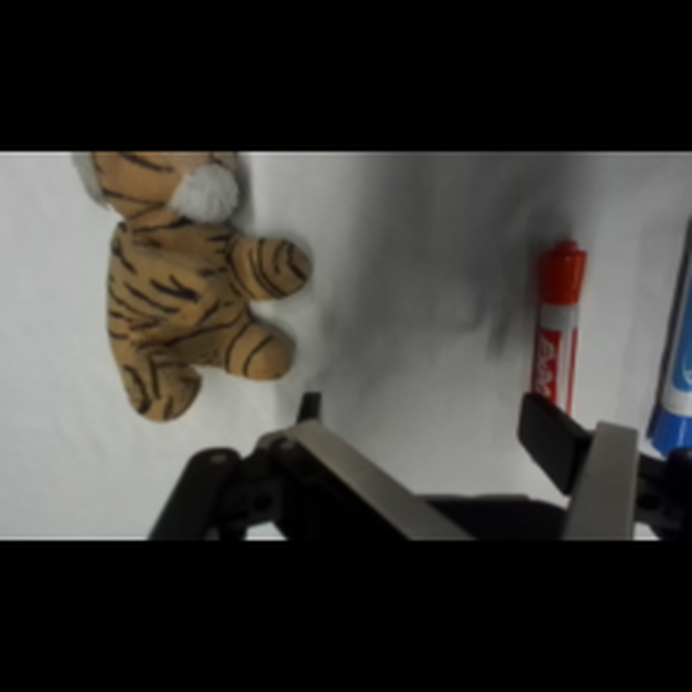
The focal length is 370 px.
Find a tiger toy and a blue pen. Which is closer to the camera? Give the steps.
Tiger toy: pixel (183, 285), depth ~ 14.1 cm
Blue pen: pixel (675, 418), depth ~ 20.3 cm
Compare the depths: 14.1 < 20.3
Answer: tiger toy
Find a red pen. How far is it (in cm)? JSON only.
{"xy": [560, 273], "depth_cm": 18.1}
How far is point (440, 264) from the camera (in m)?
0.197
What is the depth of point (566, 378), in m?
0.198
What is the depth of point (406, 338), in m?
0.212
